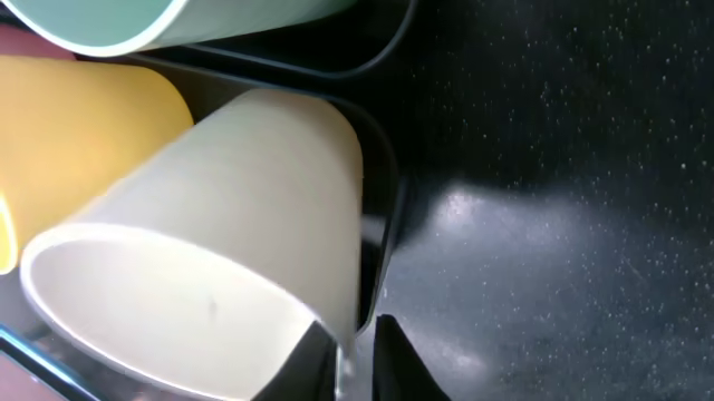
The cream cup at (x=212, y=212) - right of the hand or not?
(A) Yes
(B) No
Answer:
(B)
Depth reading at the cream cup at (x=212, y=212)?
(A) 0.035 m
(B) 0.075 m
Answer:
(B)
